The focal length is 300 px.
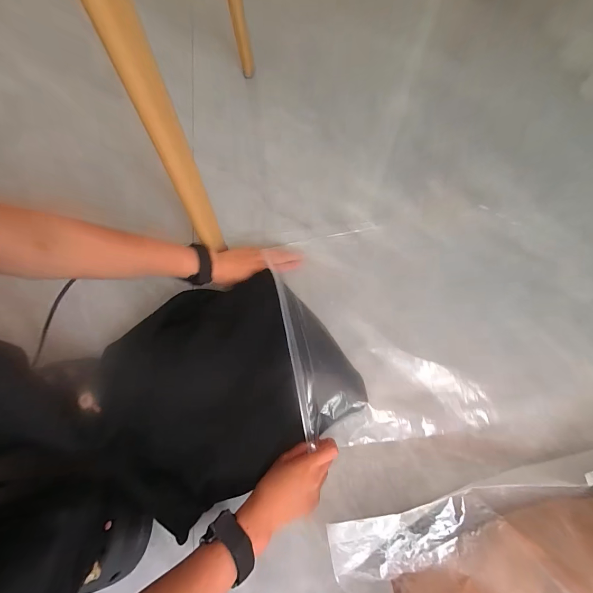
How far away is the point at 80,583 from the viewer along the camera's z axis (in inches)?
12.26

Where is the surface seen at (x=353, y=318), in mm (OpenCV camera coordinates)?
(89, 34, 470)

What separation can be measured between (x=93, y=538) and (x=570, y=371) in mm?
653

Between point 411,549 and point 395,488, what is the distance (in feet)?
0.294

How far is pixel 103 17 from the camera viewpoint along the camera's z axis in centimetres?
21.7

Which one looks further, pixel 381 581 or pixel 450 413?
pixel 450 413

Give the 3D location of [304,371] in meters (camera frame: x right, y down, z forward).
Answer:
(0.010, 0.102, 0.408)

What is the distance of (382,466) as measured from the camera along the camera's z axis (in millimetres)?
413

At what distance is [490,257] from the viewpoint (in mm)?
529

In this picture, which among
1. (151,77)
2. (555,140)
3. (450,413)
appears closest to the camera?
(151,77)

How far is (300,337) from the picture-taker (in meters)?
0.430

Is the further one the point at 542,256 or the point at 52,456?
the point at 542,256

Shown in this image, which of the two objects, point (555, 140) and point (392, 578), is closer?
point (392, 578)

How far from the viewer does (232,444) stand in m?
0.388

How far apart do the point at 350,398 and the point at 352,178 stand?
16.40 inches

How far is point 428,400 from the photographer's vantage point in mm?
414

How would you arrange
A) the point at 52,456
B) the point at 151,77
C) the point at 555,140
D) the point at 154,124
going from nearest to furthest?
the point at 151,77, the point at 154,124, the point at 52,456, the point at 555,140

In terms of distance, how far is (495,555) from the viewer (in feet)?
0.996

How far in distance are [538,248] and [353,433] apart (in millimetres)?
463

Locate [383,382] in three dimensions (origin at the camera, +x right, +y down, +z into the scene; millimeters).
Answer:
(124, 123, 429)

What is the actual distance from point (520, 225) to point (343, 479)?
0.532m

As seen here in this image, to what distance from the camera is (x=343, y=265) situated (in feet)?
1.695

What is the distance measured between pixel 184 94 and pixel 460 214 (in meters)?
0.566
